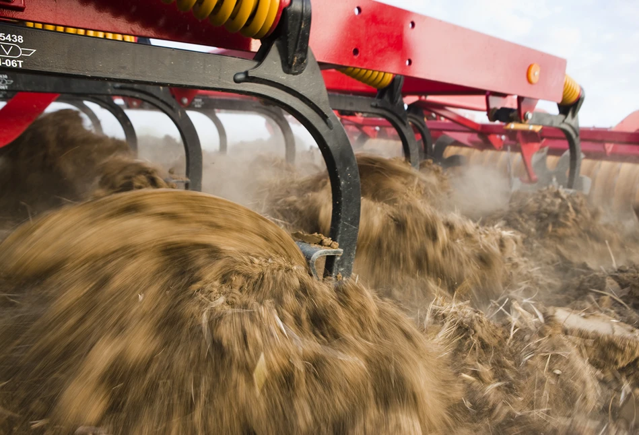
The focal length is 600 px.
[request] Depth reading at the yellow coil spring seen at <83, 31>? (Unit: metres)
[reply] Its depth is about 1.95 meters.
